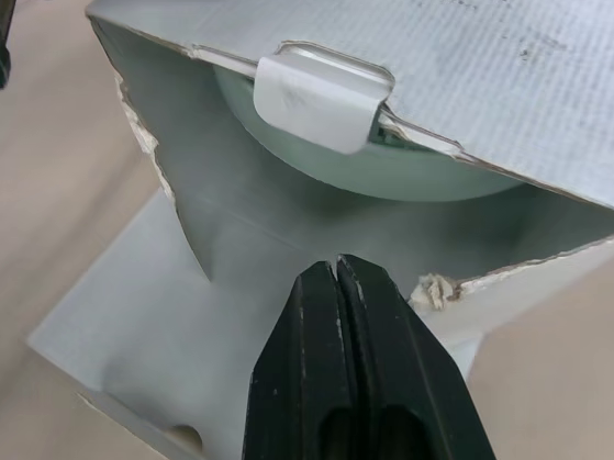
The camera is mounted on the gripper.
[request] I want to know how far the spot at (x=494, y=107) is from the camera. Reply in plain English.
[reply] From the viewpoint of this photo, the spot at (x=494, y=107) is 9.7 centimetres away.
[request] Now determine: the spot at (x=513, y=280) or the spot at (x=127, y=215), which is farther from the camera? Reply in plain English.
[reply] Comparing the spot at (x=513, y=280) with the spot at (x=127, y=215), the object at greater depth is the spot at (x=127, y=215).
[request] Could you estimate how far the spot at (x=222, y=279) is from the camera? Reply in plain English.
[reply] Measured from the camera, the spot at (x=222, y=279) is 16.9 centimetres away.
[request] Where along the depth axis is the spot at (x=568, y=121), counting from the camera? Reply in plain English.
[reply] In this image, the depth of the spot at (x=568, y=121) is roughly 9.4 centimetres.
[request] How far apart, point to point, are the spot at (x=568, y=121) and the spot at (x=494, y=107)? Reply in plain English.
[reply] The segment joining the spot at (x=568, y=121) and the spot at (x=494, y=107) has a length of 1.6 centimetres.
[request] Depth reading at the spot at (x=417, y=329)? Reply in plain English.
[reply] The picture puts the spot at (x=417, y=329) at a depth of 6.9 centimetres.
